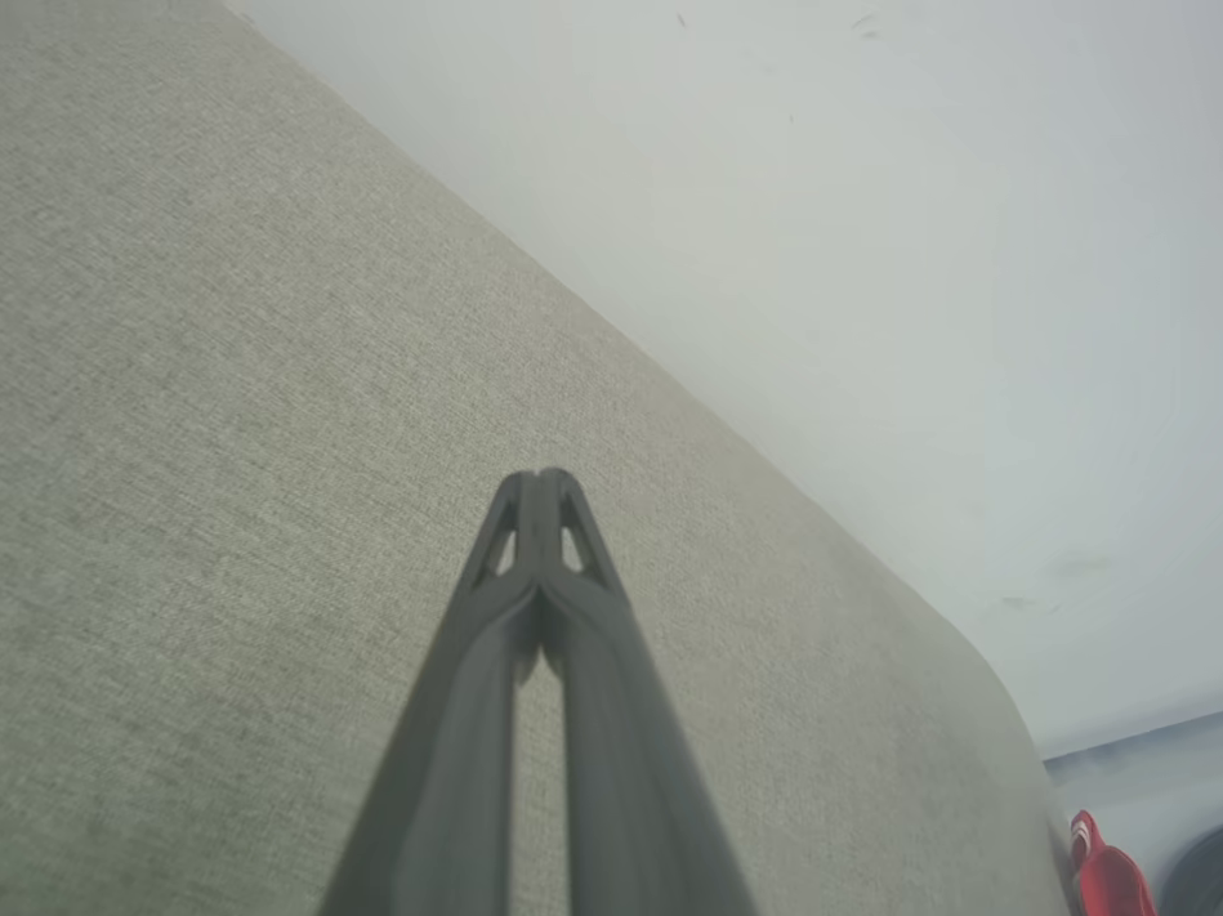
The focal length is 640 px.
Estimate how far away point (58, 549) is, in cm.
15.2
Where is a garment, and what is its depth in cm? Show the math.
Pixel: (1106, 887)
Edge pixels: (1073, 883), (1136, 863)
Size in pixels = √((1136 − 1073)² + (883 − 863)²) = 66 px
Physical size ≈ 4.8 cm
Distance = focal length × physical size / size in pixels = 640 × 4.8 / 66 = 46.5 cm
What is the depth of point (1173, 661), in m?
0.904
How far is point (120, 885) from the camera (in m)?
0.131
